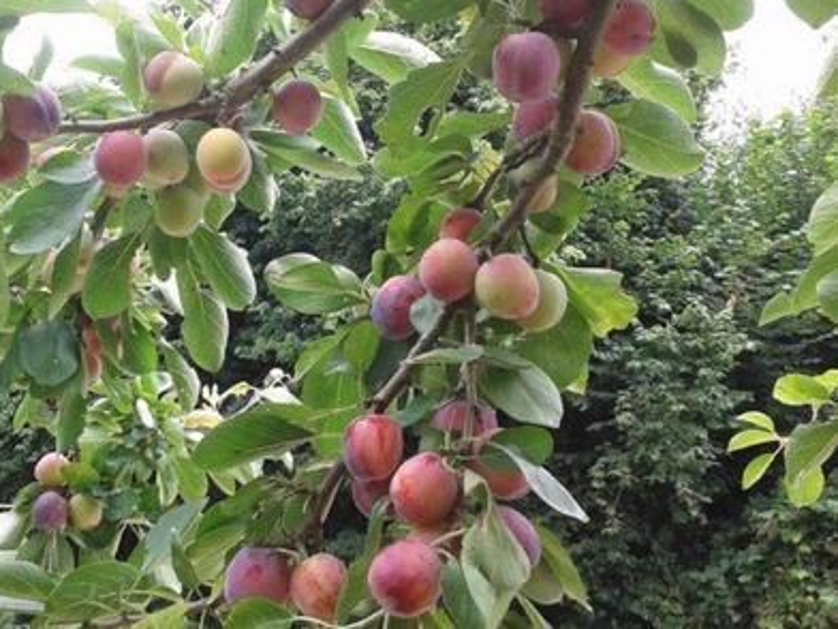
Looking at the picture, what's the actual width of the ripe purple plum @ (x=526, y=67)? Round it.
4 centimetres
So how long's the cluster of plums @ (x=409, y=503)? Round it.
18 centimetres
How far does the ripe purple plum @ (x=526, y=67) lie from the point of view of this shot? Round it.
88 centimetres
Distance between the cluster of plums @ (x=409, y=503) and the ripe purple plum @ (x=526, y=67) please
Round it.
26 centimetres
